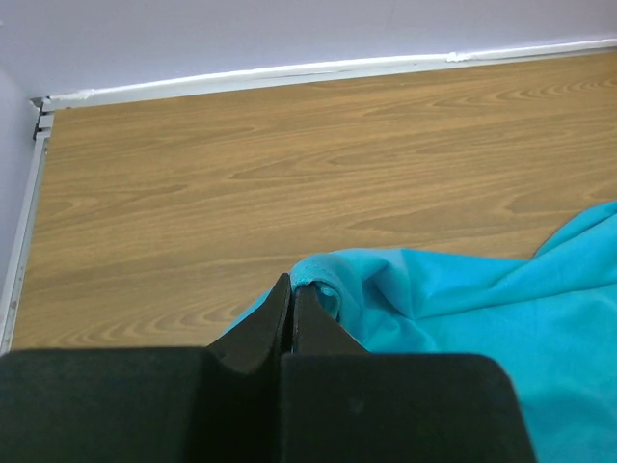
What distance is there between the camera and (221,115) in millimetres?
501

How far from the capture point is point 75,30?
1.494 feet

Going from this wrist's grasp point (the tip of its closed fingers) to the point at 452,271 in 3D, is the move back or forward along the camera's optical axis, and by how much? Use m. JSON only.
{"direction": "forward", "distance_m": 0.239}

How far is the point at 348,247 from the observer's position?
0.419m

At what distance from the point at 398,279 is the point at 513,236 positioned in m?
0.162

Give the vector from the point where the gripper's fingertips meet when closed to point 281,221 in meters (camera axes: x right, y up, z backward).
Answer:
(-0.028, 0.036, -0.283)

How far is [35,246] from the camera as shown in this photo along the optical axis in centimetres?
41.8

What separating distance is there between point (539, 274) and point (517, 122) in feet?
0.742

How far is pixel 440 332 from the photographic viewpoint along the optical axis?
1.220 ft

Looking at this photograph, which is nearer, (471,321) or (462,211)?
(471,321)

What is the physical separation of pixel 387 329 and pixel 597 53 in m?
0.542

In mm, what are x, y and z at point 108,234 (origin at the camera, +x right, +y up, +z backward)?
(-229, 1, -424)

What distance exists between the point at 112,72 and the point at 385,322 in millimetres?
485

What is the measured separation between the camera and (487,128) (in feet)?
1.620

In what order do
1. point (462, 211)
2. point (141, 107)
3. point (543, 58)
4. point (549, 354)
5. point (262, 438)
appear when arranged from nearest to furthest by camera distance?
1. point (262, 438)
2. point (549, 354)
3. point (462, 211)
4. point (141, 107)
5. point (543, 58)

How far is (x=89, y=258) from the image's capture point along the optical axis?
41.2 centimetres

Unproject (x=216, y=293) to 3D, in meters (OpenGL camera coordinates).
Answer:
(-0.099, -0.060, -0.395)

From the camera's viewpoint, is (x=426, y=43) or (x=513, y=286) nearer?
(x=513, y=286)

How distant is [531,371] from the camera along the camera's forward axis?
0.359 meters

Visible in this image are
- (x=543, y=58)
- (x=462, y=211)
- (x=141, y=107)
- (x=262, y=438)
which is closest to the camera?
(x=262, y=438)

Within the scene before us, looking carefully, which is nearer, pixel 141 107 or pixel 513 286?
pixel 513 286

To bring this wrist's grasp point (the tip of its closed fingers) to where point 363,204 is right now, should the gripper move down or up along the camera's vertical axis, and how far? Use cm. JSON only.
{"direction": "up", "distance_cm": 5.6}

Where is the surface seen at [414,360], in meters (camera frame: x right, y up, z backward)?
(0.009, -0.011, -0.033)

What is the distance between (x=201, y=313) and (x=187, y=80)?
0.338 meters

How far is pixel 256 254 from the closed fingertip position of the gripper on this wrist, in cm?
27.0

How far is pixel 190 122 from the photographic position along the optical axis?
19.56 inches

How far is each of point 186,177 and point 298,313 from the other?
39.7 centimetres
